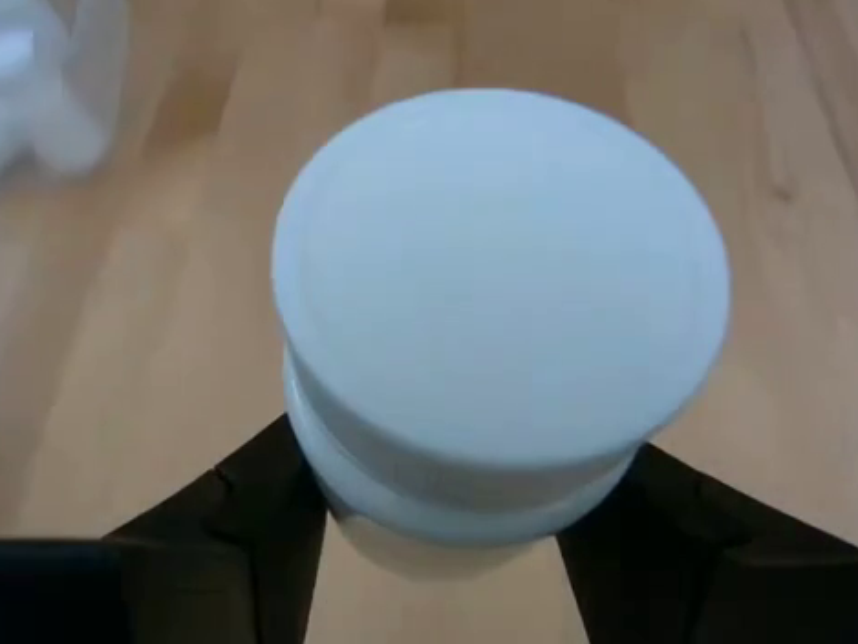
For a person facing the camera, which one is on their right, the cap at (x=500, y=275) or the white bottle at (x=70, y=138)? the white bottle
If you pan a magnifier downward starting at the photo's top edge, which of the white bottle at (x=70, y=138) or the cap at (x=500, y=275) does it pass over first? the white bottle
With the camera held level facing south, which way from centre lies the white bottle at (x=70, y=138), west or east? east
